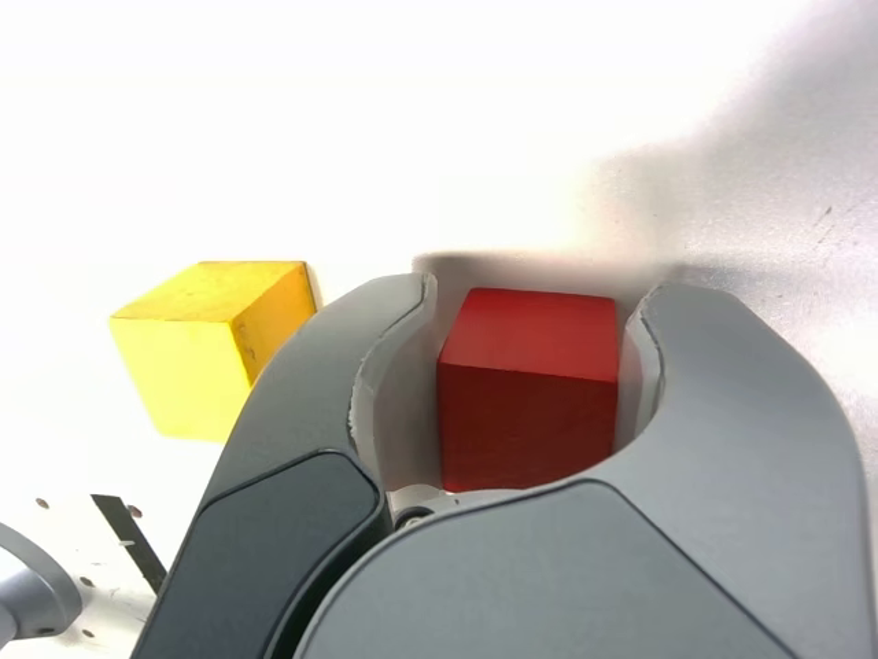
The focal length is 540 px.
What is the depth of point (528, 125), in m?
0.128
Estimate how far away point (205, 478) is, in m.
0.234
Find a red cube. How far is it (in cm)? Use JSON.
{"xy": [528, 386], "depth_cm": 11.3}
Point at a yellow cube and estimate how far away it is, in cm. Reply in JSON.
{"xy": [213, 345], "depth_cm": 13.5}
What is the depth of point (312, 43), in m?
0.132
